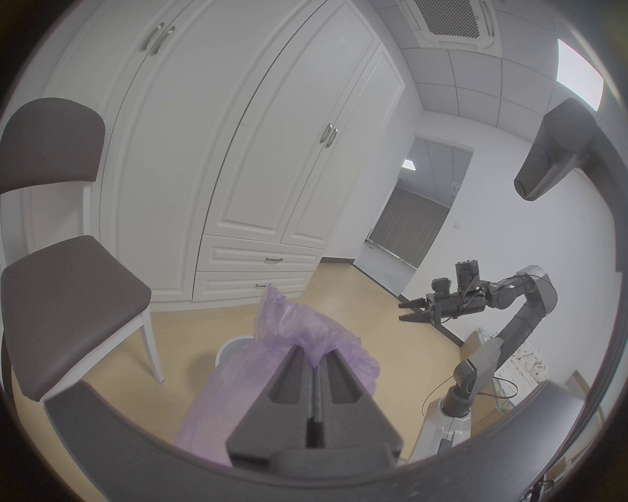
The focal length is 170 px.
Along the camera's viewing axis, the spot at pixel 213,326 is 0.74 m out.
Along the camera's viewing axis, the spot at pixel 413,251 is 6.01 m out.
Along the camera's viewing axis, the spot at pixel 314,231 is 1.03 m out.
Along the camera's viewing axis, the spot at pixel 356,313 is 1.47 m out.
